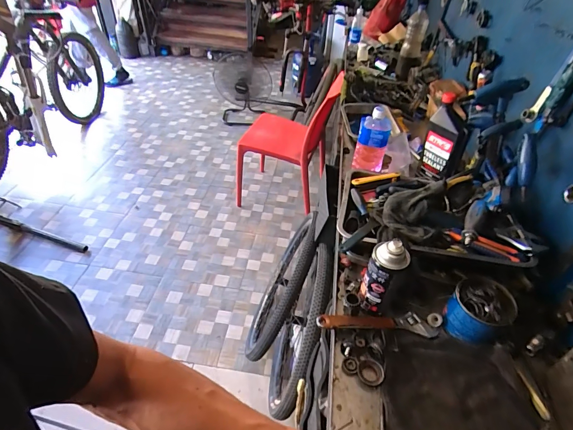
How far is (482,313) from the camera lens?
60.7 cm

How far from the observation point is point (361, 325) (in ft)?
2.120

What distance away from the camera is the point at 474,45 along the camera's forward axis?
3.750ft

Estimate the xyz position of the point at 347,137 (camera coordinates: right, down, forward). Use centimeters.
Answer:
(20.9, -26.7, 118.0)

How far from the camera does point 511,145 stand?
0.842 m

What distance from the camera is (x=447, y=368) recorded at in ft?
2.014

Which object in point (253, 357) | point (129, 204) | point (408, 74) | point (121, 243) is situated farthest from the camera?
point (129, 204)

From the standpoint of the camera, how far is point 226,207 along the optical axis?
2.229m

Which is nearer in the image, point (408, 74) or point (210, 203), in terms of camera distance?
point (408, 74)

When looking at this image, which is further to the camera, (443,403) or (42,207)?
(42,207)

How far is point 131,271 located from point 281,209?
972mm

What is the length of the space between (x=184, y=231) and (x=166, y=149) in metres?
0.882

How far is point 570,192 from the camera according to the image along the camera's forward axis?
63.3cm

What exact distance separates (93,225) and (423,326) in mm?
1947

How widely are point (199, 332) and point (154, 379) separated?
4.165 ft

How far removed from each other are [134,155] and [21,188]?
2.335 feet

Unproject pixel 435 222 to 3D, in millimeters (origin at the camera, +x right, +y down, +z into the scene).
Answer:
(320, 17, 739)

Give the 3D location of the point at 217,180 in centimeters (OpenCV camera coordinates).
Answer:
(-49.2, -24.5, 243.2)

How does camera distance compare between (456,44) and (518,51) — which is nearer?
(518,51)

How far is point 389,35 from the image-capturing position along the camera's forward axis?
207.9cm

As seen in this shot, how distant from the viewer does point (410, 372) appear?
1.918 ft

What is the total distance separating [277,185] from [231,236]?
59.8 centimetres

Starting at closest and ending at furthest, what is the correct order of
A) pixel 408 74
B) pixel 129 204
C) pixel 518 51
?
pixel 518 51 → pixel 408 74 → pixel 129 204
